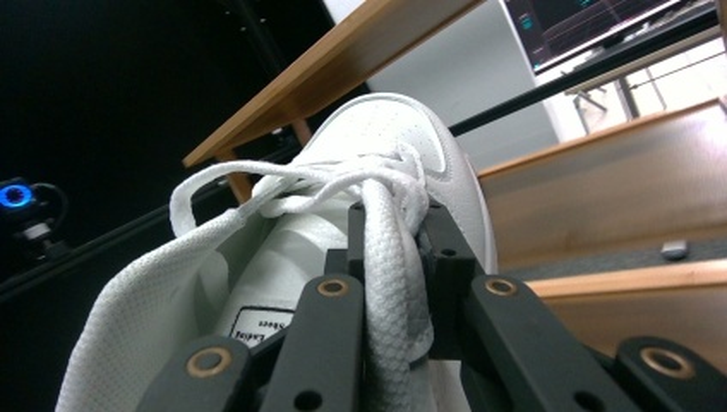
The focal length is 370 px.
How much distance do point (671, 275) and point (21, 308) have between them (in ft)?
4.679

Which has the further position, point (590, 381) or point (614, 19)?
point (614, 19)

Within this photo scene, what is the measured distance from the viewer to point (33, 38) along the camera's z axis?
1.090 metres

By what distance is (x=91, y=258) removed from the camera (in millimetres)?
1127

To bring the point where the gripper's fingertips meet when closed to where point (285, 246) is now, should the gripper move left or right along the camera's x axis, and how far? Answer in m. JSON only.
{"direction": "left", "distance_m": 0.037}

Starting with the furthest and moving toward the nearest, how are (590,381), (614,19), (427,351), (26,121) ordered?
(614,19)
(26,121)
(427,351)
(590,381)

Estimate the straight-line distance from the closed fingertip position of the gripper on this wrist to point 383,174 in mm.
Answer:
18

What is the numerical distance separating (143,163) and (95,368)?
1.368m

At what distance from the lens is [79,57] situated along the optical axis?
45.68 inches

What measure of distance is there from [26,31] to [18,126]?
282mm

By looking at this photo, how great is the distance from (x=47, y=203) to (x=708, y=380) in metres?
1.407

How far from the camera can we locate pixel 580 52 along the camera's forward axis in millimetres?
1609

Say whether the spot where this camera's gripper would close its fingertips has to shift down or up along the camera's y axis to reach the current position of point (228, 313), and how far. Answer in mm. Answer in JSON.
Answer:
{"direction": "down", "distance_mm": 30}

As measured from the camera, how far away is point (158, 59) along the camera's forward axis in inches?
51.73

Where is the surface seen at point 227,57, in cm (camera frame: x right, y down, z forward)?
(-54.3, -59.2, 148.6)

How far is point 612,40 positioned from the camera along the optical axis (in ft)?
5.089

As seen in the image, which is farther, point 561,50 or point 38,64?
point 561,50

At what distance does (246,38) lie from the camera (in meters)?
1.542

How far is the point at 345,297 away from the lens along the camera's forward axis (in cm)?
7.1

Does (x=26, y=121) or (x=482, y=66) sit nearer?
(x=26, y=121)

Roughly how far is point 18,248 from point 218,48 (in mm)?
939

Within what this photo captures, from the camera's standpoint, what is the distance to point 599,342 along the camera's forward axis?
38.1 centimetres

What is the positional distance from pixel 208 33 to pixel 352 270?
1.632 m

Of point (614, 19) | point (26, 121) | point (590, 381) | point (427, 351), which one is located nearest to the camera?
point (590, 381)

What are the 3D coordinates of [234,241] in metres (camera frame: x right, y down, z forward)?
(-0.044, 0.012, 0.128)

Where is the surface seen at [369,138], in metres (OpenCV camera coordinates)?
(0.003, -0.032, 0.179)

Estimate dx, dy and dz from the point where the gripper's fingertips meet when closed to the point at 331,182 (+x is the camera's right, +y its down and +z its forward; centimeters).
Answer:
(-2.0, -1.4, 1.7)
